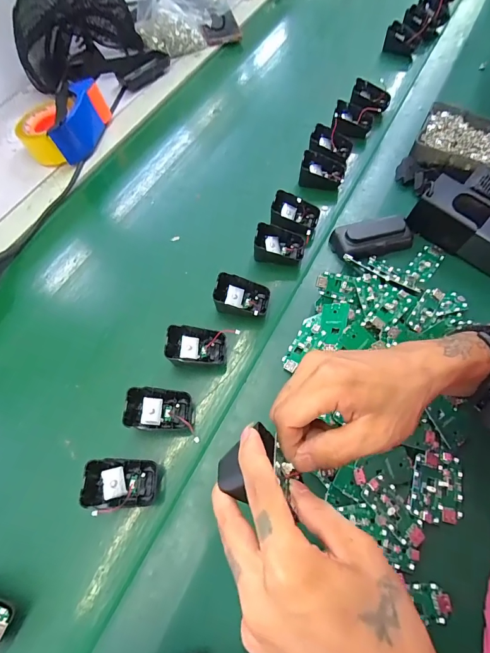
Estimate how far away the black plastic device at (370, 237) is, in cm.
48.8
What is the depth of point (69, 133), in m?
0.564
